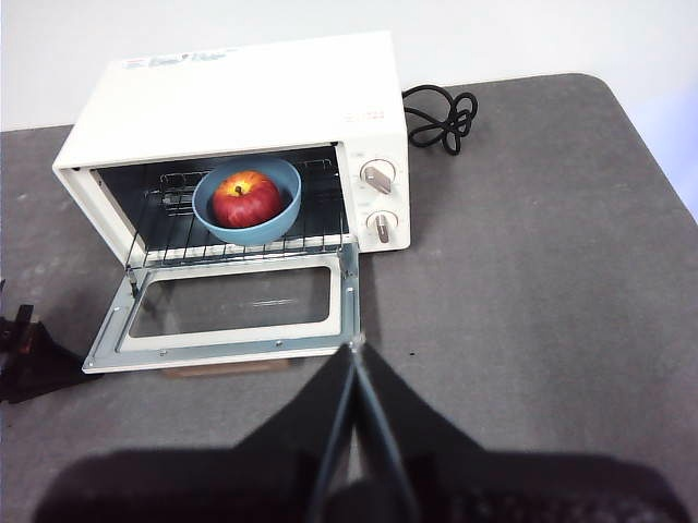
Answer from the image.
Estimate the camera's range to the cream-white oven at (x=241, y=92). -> About 0.543 m
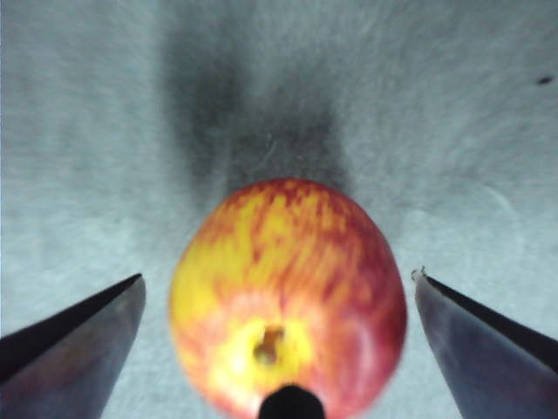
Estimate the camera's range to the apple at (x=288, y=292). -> About 0.093 m
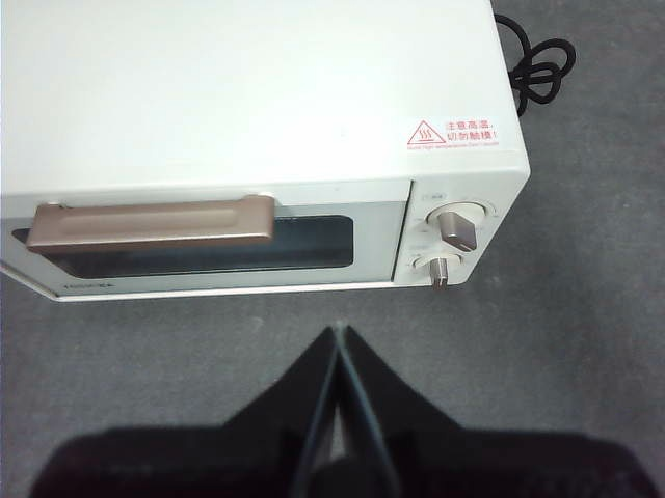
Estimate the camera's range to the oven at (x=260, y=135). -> About 0.266 m
